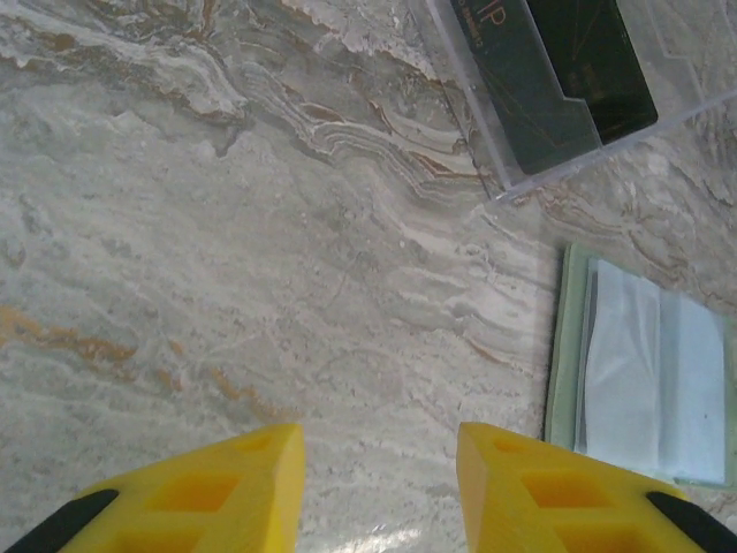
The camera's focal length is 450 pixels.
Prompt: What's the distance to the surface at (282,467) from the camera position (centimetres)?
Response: 7.4 cm

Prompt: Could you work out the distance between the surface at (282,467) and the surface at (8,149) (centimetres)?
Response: 11.4 cm

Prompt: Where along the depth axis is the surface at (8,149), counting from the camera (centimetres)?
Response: 11.9 cm

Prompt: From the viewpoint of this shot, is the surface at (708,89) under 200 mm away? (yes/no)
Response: no

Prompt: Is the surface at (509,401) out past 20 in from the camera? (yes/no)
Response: no

